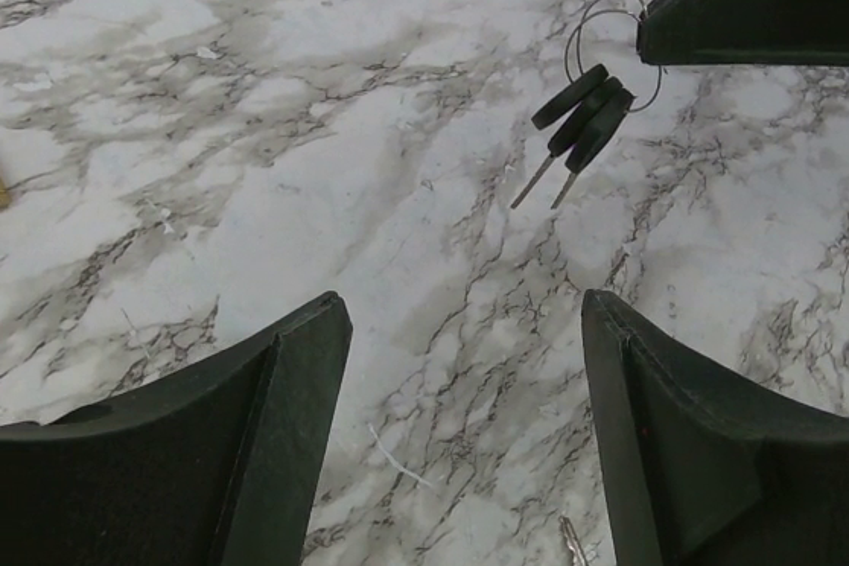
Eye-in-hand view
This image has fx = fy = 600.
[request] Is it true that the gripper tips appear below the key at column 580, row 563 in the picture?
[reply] no
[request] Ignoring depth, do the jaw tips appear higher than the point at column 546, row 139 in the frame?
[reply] no
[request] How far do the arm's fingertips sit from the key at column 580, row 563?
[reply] roughly 19.4 cm
